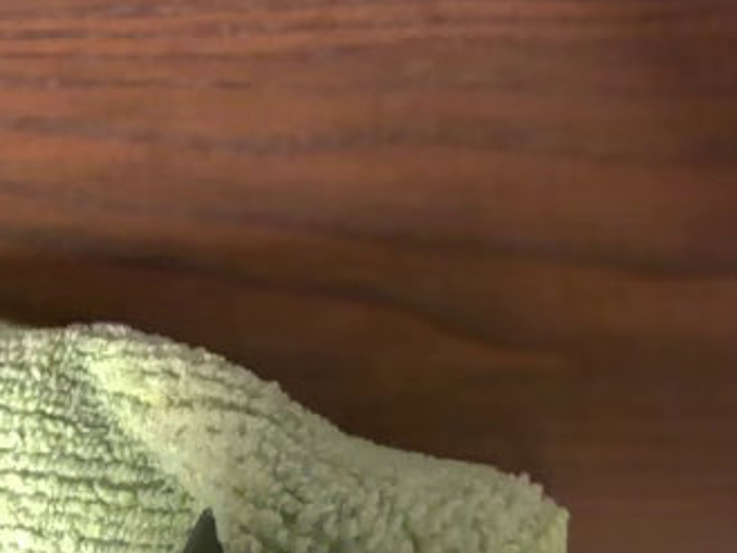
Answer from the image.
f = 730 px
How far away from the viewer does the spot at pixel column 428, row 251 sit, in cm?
approx. 17.2cm
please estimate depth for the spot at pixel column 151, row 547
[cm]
approx. 12.7cm
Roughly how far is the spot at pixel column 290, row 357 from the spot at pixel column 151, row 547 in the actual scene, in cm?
approx. 5.5cm
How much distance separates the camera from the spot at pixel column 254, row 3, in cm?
approx. 18.7cm
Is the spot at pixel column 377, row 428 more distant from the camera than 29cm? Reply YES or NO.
NO
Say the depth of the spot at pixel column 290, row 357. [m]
approx. 0.167m
